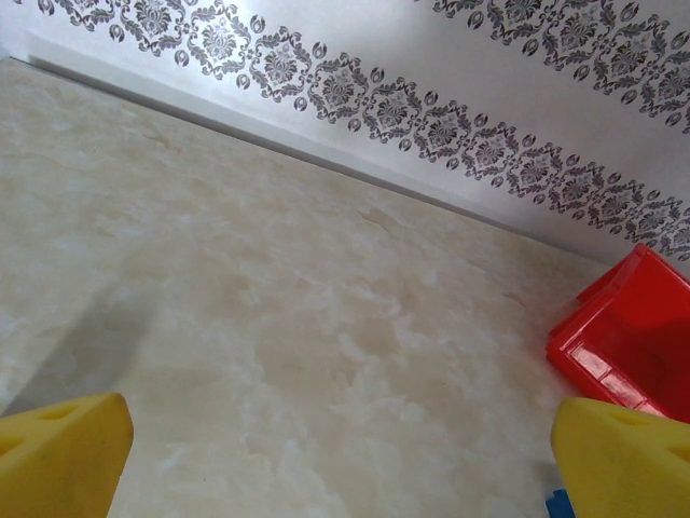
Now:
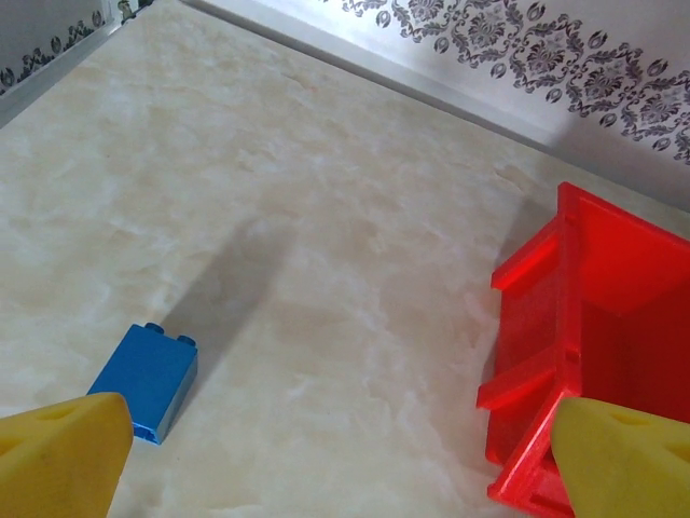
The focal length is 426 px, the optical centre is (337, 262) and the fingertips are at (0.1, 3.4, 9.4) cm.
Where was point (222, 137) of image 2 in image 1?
[77, 203]
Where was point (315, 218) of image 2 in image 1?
[183, 278]
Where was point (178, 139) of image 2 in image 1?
[24, 209]
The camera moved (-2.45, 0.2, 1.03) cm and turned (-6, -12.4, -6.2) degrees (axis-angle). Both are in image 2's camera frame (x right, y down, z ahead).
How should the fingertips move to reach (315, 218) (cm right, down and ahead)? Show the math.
In image 1: (183, 278)
Lens distortion: small
Without the rotation = (183, 278) rotated by (6, 12.4, 6.2) degrees = (282, 222)
Shift in x = 282 - 315 = -33 px
Pixels from centre = 282 - 337 = -55 px
Depth = (focal length × move right - pixels from centre × move ahead) / shift = (426 × (-2.45) - (-55) × 1.03) / (-33) = (-1043.7 - (-56.65)) / (-33) = -987.05 / (-33) = 29.9 cm
Right of the camera = (x - centre x) × depth / focal length = (315 - 337) × 29.9 / 426 = -1.5 cm
Down from the camera = (y - centre y) × depth / focal length = (218 - 262) × 29.9 / 426 = -3.1 cm
From the fingertips = (right, down, depth) - fingertips = (-1.5, -3.1, 29.9) - (0.1, 3.4, 9.4) = (-1.6, -6.5, 20.5) cm
Is that point where the fingertips would close? no
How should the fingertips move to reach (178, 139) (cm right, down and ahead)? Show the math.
In image 1: (24, 209)
Lens distortion: small, but the parallax is too slight for a reliable depth
Estimated depth ≈ 30.0 cm
Right of the camera = (x - centre x) × depth / focal length = (178 - 337) × 30.0 / 426 = -11.2 cm
Down from the camera = (y - centre y) × depth / focal length = (139 - 262) × 30.0 / 426 = -8.7 cm
From the fingertips = (right, down, depth) - fingertips = (-11.2, -8.7, 30.0) - (0.1, 3.4, 9.4) = (-11.3, -12.1, 20.6) cm
Is that point where the fingertips would close? no
